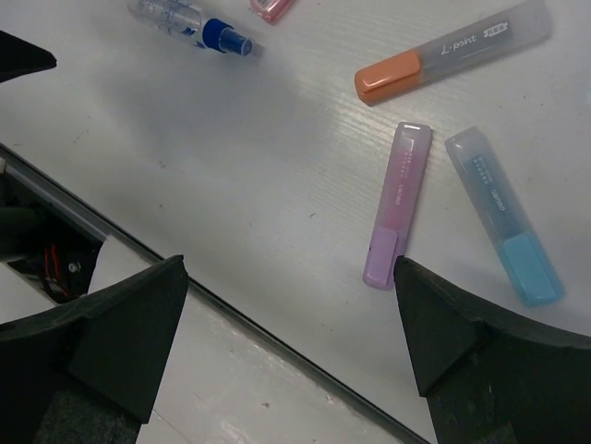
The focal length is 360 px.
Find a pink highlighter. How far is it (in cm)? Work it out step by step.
Position in the image: (413, 138)
Opposite edges: (377, 288), (416, 124)
Apparent span = √((416 - 377)² + (288 - 124)²) = 169 px
Actual span ≈ 11.5 cm
Depth = focal length × actual span / apparent span = 360 × 11.5 / 169 = 24.5 cm
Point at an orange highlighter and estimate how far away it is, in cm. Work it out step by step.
Position in the image: (522, 25)
Opposite edges: (445, 35), (460, 69)
Apparent span = √((460 - 445)² + (69 - 35)²) = 37 px
Actual span ≈ 2.3 cm
Depth = focal length × actual span / apparent span = 360 × 2.3 / 37 = 22.4 cm
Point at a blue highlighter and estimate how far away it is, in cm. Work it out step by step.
Position in the image: (520, 250)
Opposite edges: (461, 133), (546, 303)
Apparent span = √((546 - 461)² + (303 - 133)²) = 190 px
Actual span ≈ 11.5 cm
Depth = focal length × actual span / apparent span = 360 × 11.5 / 190 = 21.8 cm
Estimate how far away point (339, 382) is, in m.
0.291
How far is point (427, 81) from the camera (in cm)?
24.5
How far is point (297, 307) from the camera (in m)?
0.299
